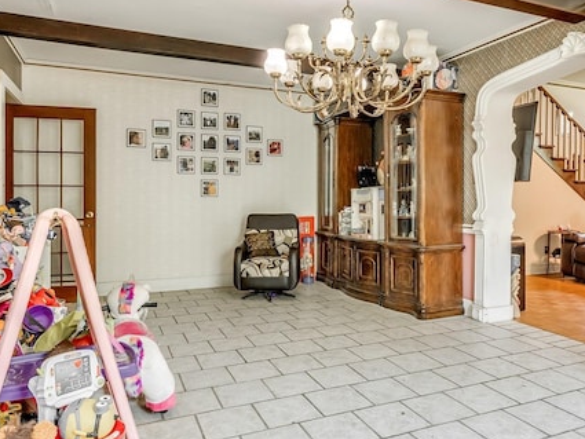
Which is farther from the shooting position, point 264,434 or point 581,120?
point 581,120

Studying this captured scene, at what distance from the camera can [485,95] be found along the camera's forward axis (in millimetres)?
4382

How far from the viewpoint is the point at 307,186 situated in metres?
6.70

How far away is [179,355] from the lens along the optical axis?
368cm

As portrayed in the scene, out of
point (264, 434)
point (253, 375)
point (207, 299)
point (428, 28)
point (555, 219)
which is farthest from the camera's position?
point (555, 219)

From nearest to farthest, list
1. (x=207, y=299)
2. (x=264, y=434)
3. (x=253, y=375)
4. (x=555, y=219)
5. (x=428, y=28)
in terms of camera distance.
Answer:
(x=264, y=434), (x=253, y=375), (x=428, y=28), (x=207, y=299), (x=555, y=219)

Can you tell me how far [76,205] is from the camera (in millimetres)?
5608

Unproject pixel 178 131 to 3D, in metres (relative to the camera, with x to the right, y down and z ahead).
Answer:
(-1.44, -1.12, 6.03)

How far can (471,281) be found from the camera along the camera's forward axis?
15.4 feet

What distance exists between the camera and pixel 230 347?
3.85 m

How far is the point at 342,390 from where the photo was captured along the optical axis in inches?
117

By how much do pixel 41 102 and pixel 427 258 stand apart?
4.63 m

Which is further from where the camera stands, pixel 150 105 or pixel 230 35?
pixel 150 105

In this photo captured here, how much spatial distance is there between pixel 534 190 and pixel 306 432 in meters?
6.09

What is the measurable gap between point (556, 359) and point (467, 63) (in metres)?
2.90

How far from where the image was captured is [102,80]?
18.8ft

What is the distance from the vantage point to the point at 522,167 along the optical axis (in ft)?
17.3

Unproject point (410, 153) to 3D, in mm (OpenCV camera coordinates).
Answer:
(1241, -690, 4806)

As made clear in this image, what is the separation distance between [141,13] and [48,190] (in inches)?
103

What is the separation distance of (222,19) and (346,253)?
3067 mm

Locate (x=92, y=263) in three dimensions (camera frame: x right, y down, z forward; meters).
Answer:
(-2.22, 0.49, 5.44)

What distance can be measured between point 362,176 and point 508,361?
300 centimetres

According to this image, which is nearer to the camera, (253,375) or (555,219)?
(253,375)
